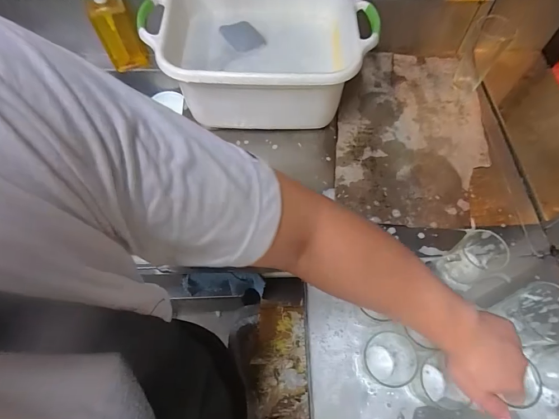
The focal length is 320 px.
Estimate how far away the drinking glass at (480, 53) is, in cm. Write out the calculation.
Edges: (505, 17), (454, 85)
Physical span ~ 20.6 cm
Span in pixels = sqrt((505 - 454)**2 + (85 - 17)**2) = 85 px
Depth = focal length * physical span / span in pixels = 320 * 20.6 / 85 = 77.6 cm
